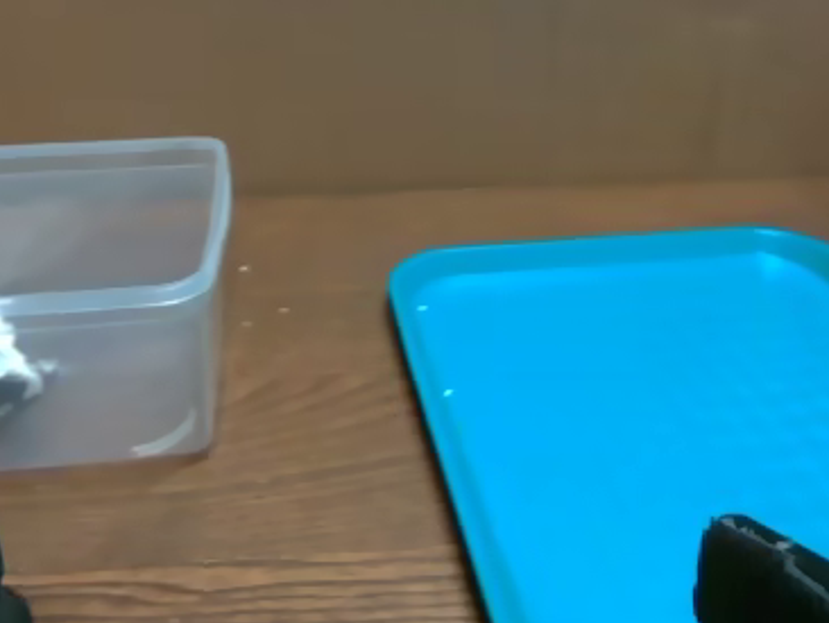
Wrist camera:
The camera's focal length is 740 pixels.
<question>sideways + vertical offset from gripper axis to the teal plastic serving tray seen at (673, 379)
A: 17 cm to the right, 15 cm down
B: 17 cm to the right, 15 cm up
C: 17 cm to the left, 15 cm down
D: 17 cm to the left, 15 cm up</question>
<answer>A</answer>
